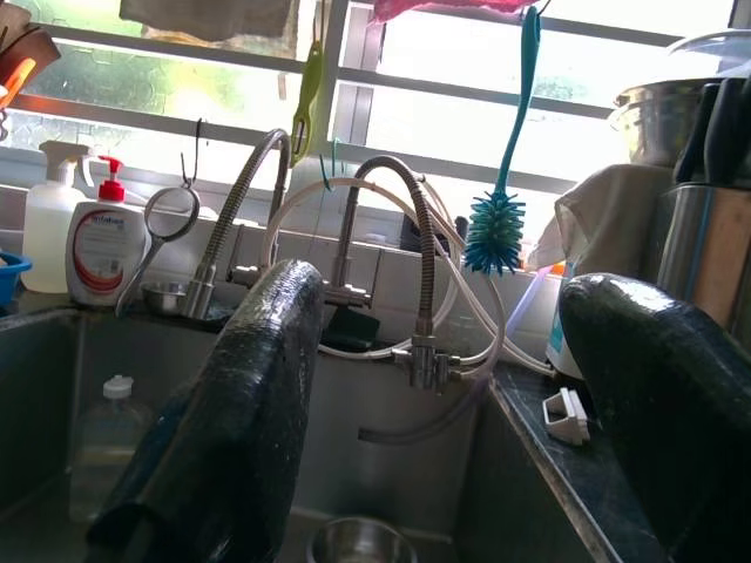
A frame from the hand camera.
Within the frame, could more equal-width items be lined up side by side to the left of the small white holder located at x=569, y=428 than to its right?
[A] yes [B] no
[A]
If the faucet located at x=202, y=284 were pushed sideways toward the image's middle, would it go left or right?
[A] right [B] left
[A]
